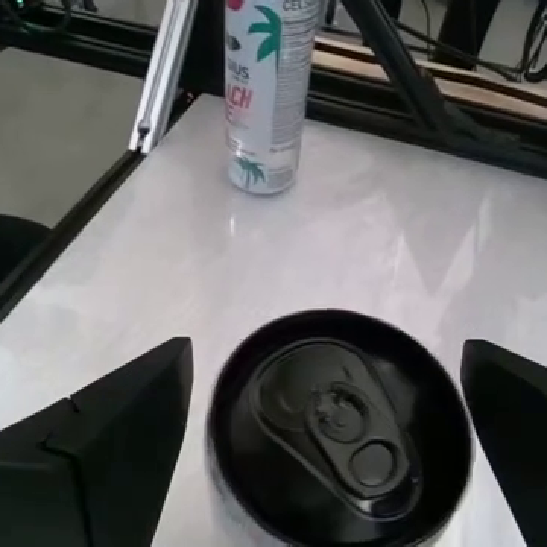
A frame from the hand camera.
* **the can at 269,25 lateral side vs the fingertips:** left
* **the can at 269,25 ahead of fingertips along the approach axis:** 0.23 metres
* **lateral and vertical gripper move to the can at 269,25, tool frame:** left 0.02 metres, up 0.09 metres
